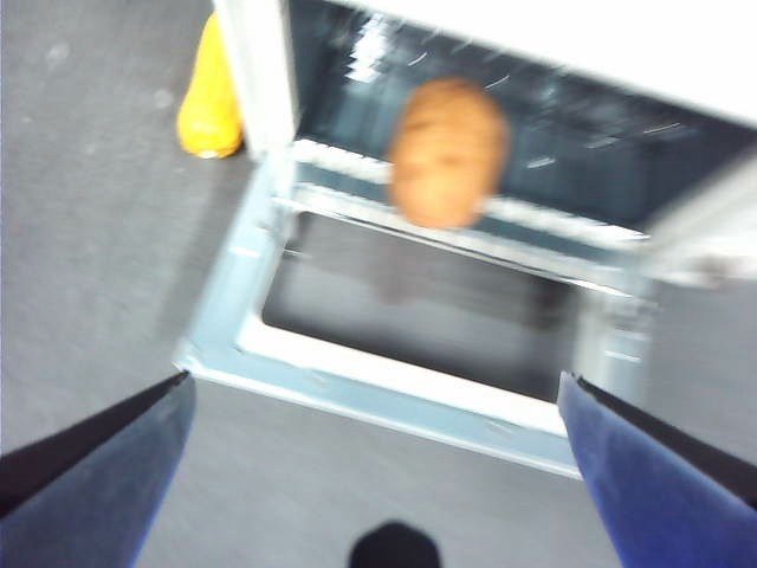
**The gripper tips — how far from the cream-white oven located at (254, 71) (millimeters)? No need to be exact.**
213 mm

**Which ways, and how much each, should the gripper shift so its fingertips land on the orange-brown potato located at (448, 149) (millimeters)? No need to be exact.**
Right by 32 mm / up by 36 mm / forward by 169 mm

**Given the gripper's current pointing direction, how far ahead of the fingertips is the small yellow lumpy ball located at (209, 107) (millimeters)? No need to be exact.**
276 mm

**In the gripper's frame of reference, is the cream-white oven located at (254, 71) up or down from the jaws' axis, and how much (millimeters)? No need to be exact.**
Up by 74 mm

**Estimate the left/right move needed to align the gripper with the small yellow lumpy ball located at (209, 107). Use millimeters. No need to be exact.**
Left by 123 mm

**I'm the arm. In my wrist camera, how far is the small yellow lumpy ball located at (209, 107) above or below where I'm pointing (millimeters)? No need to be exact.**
Up by 51 mm

